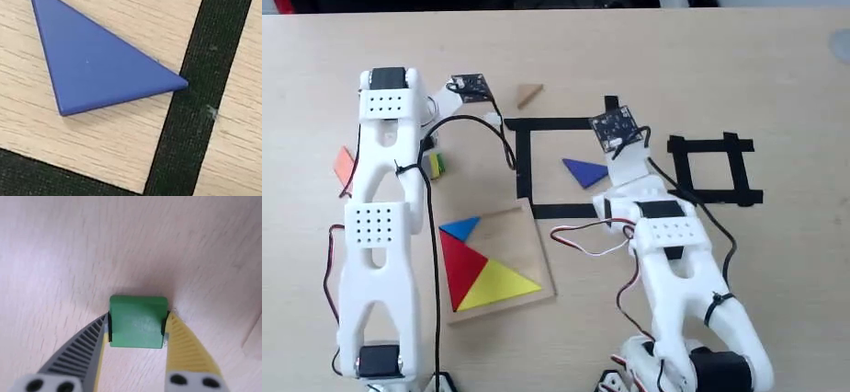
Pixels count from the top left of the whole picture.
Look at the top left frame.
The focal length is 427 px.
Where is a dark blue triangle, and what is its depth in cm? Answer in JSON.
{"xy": [92, 61], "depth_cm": 15.0}
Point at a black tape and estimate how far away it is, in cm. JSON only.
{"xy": [206, 77], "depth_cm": 16.4}
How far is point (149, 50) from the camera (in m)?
0.161
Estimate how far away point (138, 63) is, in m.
0.152
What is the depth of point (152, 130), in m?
0.161
